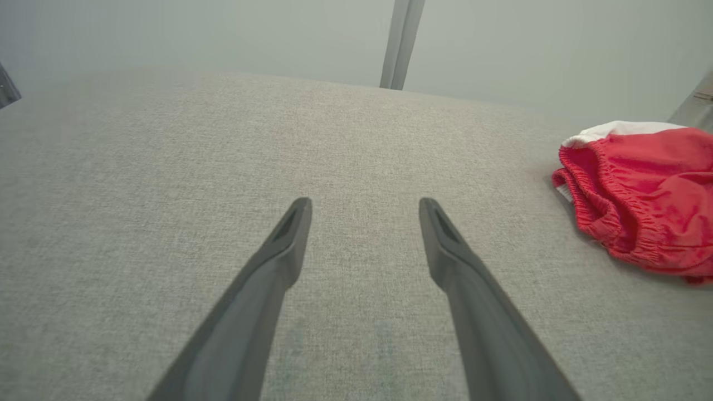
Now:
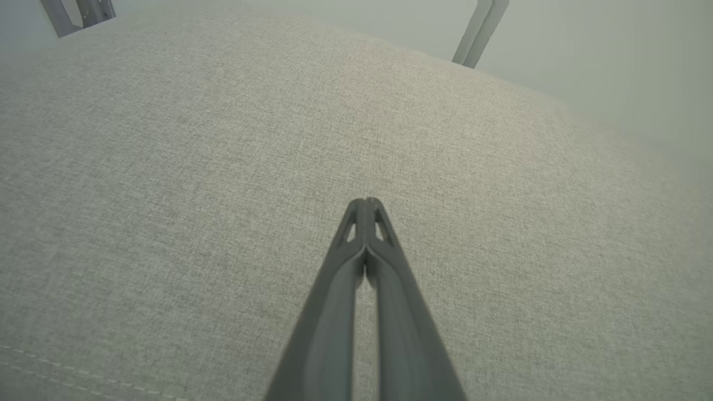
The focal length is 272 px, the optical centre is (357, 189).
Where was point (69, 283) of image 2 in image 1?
out of view
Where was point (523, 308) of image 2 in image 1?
[453, 381]
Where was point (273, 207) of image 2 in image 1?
[137, 334]
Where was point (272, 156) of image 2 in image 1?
[140, 264]
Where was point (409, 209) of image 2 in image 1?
[309, 290]
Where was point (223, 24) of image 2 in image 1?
[104, 103]
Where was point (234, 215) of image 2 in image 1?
[88, 358]
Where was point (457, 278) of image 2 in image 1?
[370, 366]
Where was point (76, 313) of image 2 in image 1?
out of view
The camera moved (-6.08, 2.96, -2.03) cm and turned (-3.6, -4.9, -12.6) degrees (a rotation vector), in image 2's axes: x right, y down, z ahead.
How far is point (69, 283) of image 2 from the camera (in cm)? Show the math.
In image 1: out of view, so can't triangulate
Depth ≈ 11.8 cm
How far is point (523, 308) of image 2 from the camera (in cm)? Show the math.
In image 1: (453, 381)
Lens distortion: small
With the camera's turn undone = (453, 381) rotated by (3.6, 4.9, 12.6) degrees = (433, 379)
Disparity in x = 433 - 523 = -90 px
Pixels from centre = 433 - 357 = 76 px
Depth = (focal length * move right - pixels from centre * move ahead) / disparity = (272 * (-6.08) - 76 * (-2.03)) / (-90) = (-1653.76 - (-154.28)) / (-90) = -1499.48 / (-90) = 16.7 cm
